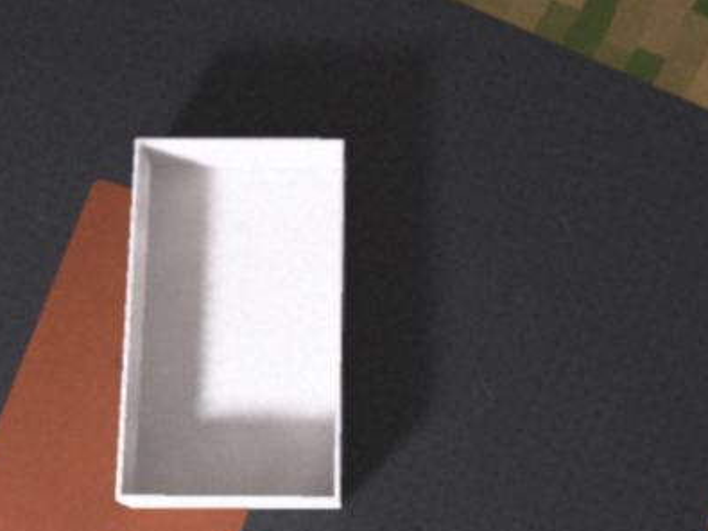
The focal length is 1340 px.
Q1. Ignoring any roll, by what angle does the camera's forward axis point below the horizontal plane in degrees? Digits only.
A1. 75

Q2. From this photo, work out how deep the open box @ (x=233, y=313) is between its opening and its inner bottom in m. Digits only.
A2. 0.061

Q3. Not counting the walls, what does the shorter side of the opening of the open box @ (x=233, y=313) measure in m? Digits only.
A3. 0.167

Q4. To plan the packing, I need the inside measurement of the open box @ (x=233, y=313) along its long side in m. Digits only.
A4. 0.291

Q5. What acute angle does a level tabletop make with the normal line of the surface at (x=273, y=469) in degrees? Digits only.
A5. 90

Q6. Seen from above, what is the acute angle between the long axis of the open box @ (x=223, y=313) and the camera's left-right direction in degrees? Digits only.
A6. 89

